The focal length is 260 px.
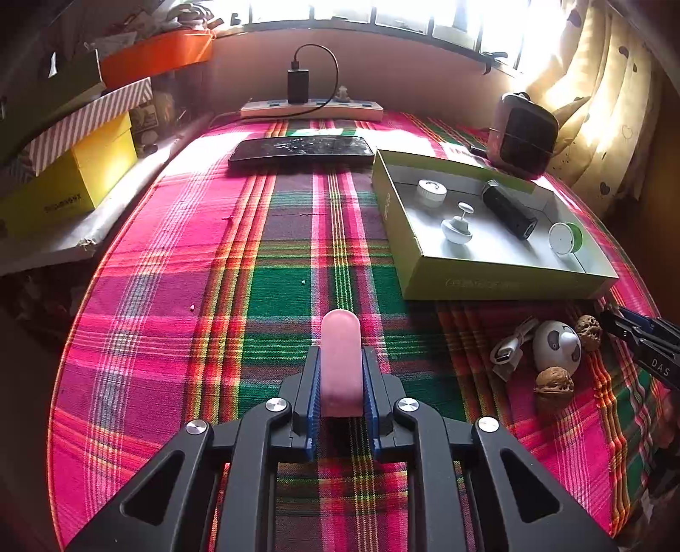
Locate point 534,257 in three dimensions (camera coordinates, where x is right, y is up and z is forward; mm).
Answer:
(184, 29, 196)

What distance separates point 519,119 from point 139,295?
0.496m

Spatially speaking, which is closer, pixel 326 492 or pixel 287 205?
pixel 326 492

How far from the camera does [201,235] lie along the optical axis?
0.181 meters

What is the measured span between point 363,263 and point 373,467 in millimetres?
123

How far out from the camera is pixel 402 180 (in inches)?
9.45

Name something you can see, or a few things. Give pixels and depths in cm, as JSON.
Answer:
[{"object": "power strip", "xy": [310, 111], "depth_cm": 37.7}, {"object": "phone", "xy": [301, 151], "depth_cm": 25.6}, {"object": "pale pink rounded stick", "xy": [340, 335], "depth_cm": 11.2}]

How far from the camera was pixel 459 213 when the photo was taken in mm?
220

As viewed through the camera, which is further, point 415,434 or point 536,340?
point 536,340

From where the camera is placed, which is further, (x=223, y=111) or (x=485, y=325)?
(x=223, y=111)

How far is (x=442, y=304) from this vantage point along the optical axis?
15.7 centimetres

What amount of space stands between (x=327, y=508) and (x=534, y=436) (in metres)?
0.119

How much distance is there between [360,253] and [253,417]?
0.432 feet

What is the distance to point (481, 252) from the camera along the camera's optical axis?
7.48 inches

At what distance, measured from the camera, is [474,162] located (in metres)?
0.328

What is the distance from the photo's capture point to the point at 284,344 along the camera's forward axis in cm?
13.3

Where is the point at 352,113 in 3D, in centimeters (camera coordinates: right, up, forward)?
(2.2, 31.2, 39.2)

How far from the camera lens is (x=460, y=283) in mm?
141
